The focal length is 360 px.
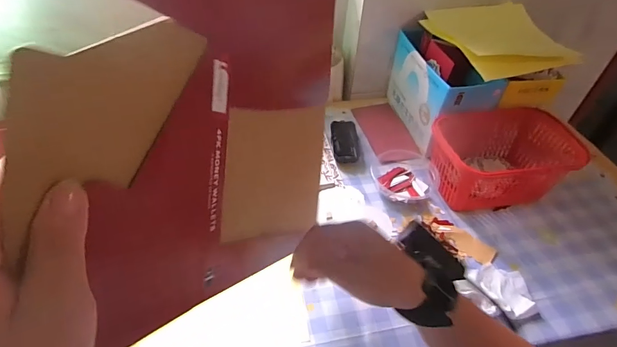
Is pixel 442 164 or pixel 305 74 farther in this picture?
pixel 442 164

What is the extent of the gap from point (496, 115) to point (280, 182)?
0.437 meters

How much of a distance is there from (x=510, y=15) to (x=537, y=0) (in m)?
1.208

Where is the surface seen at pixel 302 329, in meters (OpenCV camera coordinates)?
(-0.007, 0.205, 0.467)

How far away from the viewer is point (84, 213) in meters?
0.173

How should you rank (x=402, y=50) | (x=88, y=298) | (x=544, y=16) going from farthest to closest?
(x=544, y=16) → (x=402, y=50) → (x=88, y=298)

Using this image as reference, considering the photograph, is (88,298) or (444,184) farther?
(444,184)

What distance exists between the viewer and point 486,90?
0.609 m

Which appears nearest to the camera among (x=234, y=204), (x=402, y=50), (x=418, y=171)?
(x=234, y=204)

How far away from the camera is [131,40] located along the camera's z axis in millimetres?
196

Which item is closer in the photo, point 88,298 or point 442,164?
point 88,298

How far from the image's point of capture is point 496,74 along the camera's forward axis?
60.1cm

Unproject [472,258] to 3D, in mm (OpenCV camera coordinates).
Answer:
(251, 130, 547)

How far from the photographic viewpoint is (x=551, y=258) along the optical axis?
56.7cm

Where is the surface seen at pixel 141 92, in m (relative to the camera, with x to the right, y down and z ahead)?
(-0.096, -0.046, 0.206)

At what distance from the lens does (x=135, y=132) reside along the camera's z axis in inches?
8.09

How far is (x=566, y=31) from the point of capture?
156.4 centimetres

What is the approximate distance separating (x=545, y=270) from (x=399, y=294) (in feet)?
1.243

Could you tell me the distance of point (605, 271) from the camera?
21.57 inches

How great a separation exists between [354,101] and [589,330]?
0.594 metres

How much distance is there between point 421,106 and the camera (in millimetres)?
696

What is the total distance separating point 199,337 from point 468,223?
454 mm

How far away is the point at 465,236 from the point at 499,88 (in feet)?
0.844
